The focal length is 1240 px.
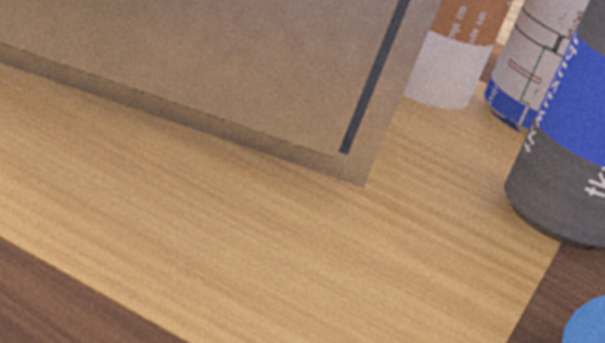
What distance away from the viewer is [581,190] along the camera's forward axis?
0.561 meters

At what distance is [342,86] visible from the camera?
0.525 metres

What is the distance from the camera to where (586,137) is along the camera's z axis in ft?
1.818

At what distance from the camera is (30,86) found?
1.739ft

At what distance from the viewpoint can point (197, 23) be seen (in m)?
0.516
